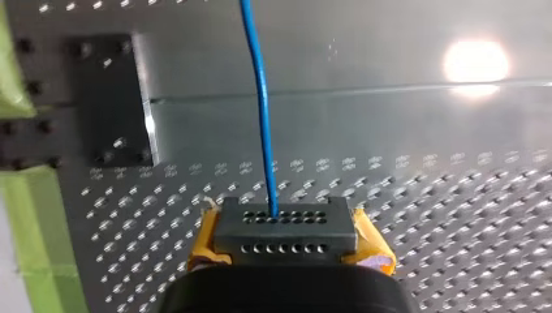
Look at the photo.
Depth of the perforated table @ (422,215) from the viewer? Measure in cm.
31 centimeters.

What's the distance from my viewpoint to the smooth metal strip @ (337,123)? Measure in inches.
12 inches.

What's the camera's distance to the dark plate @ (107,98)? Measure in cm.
29 centimeters.

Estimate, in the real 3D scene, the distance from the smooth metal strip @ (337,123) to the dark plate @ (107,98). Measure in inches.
7 inches.

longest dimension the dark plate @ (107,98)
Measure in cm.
10 centimeters.

